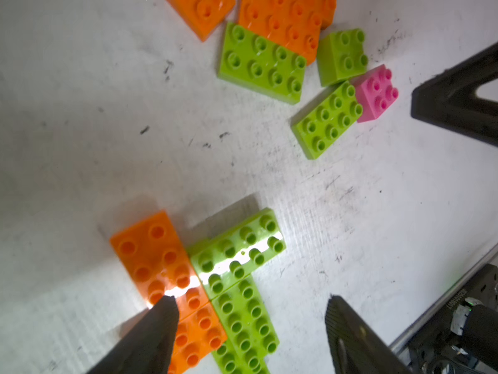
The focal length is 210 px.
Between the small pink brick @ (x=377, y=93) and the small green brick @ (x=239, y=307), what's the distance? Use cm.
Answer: 19.1
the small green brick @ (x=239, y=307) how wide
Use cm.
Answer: 3.2
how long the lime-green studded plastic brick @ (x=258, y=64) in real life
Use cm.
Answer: 6.1
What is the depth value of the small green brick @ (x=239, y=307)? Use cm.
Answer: 14.7
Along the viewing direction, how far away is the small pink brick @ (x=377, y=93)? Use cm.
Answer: 17.4
